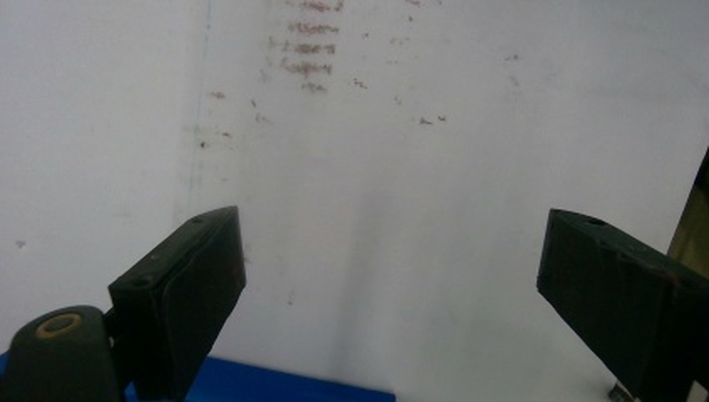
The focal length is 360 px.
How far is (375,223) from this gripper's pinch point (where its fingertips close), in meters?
0.12

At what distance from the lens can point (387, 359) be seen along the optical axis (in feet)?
0.80

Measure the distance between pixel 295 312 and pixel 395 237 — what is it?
8.5 cm

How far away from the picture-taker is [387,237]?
0.23 metres

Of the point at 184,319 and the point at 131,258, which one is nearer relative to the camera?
the point at 184,319

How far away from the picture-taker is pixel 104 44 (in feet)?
0.72

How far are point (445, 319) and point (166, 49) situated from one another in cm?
24.3

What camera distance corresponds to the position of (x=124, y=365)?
63mm

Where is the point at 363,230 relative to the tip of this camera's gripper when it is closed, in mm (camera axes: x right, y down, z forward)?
(-4, 12, 117)

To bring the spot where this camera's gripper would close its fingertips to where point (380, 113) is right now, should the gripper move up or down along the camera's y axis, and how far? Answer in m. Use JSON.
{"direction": "up", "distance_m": 0.059}

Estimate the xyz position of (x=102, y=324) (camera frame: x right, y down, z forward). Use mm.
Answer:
(-42, 21, 60)

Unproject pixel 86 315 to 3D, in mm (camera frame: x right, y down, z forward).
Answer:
(-47, 20, 63)

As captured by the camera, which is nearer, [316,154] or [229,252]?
[229,252]

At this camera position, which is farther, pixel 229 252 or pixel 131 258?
pixel 131 258

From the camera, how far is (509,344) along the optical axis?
237 mm

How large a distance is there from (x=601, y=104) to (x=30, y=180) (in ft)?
1.19

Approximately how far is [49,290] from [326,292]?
19.7 centimetres

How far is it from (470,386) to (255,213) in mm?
185

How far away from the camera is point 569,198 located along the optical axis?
218 mm

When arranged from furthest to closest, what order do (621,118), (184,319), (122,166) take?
1. (122,166)
2. (621,118)
3. (184,319)

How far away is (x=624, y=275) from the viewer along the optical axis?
0.221ft

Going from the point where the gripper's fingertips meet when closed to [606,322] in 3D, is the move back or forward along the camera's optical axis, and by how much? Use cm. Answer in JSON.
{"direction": "back", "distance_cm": 4.0}

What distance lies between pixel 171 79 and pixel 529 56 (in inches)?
8.38

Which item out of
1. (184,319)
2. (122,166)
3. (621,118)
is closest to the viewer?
(184,319)

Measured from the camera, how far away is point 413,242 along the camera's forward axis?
228mm

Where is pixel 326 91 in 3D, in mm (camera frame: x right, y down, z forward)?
(-16, -65, 216)

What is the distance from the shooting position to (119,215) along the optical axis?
0.24 metres
